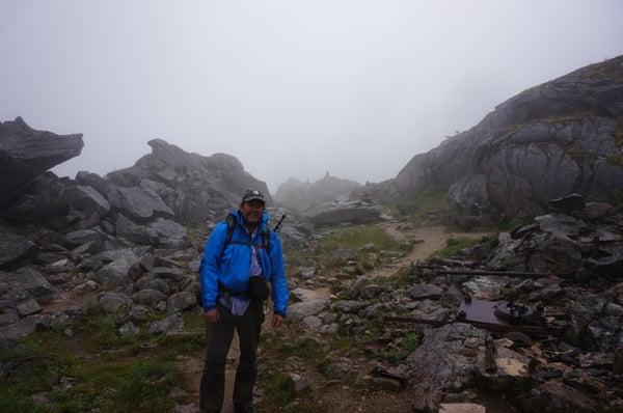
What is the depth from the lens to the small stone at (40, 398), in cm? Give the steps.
Edge pixels: (31, 399), (50, 399)
Actual span across the line of sight ≈ 29.2 cm
Span in the image = 50 - 31 = 19 px
Focal length ≈ 380 px
Depth = focal length · actual span / span in the image = 380 · 29.2 / 19 = 584.0 cm
